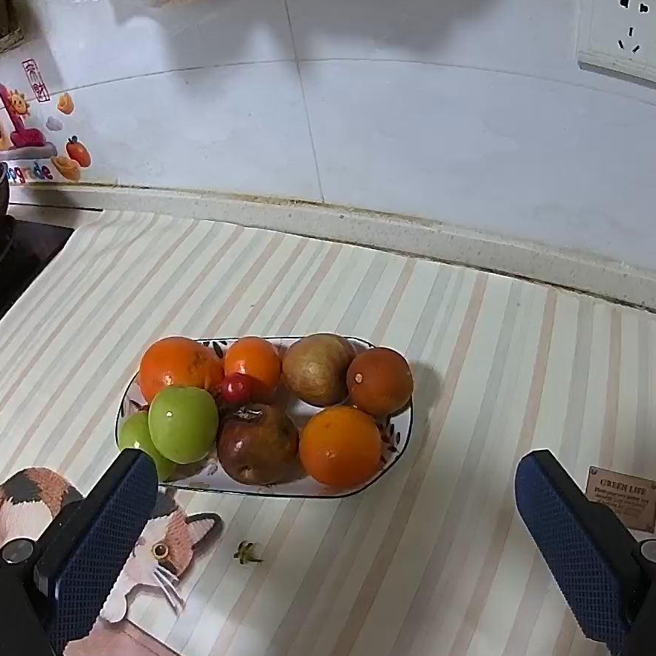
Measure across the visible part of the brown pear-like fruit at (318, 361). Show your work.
Actual size: about 6.1 cm
Edges: (309, 404), (325, 333)
Size in pixels = sqrt((325 - 309)^2 + (404 - 333)^2) = 73 px
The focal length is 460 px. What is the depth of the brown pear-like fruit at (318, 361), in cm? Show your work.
Distance = focal length * actual size / size in pixels = 460 * 6.1 / 73 = 38.4 cm
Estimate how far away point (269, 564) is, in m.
0.33
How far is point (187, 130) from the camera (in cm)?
53.1
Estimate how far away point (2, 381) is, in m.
0.49
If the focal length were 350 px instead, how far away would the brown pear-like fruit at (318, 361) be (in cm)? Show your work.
Distance = focal length * actual size / size in pixels = 350 * 6.1 / 73 = 29.2 cm
